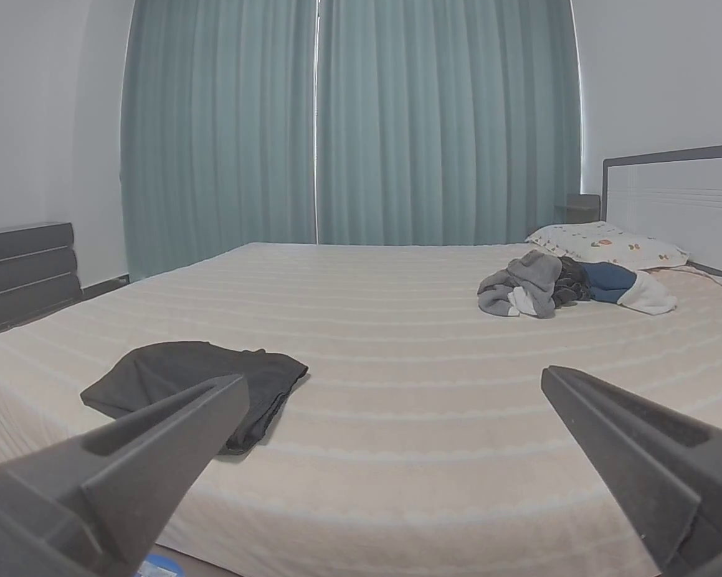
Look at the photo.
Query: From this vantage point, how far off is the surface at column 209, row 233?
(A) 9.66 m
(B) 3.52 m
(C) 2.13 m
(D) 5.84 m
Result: (C) 2.13 m
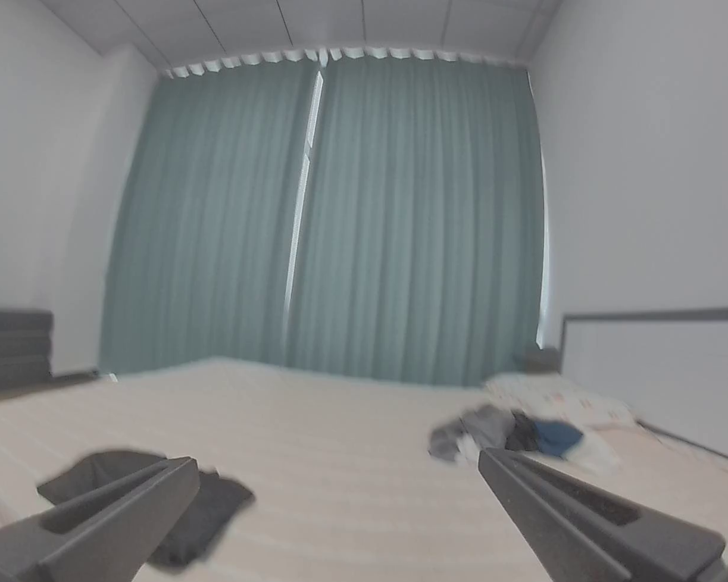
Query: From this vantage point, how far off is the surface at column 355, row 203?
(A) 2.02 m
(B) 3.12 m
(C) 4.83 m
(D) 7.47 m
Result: (A) 2.02 m
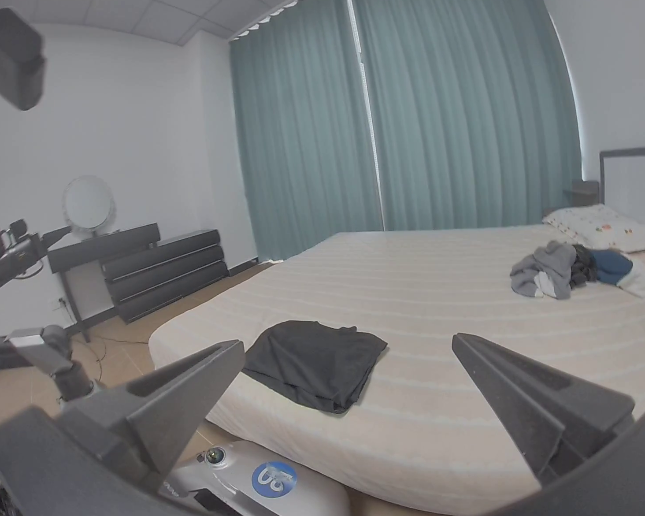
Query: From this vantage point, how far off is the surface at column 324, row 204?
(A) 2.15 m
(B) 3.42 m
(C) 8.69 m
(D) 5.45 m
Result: (A) 2.15 m
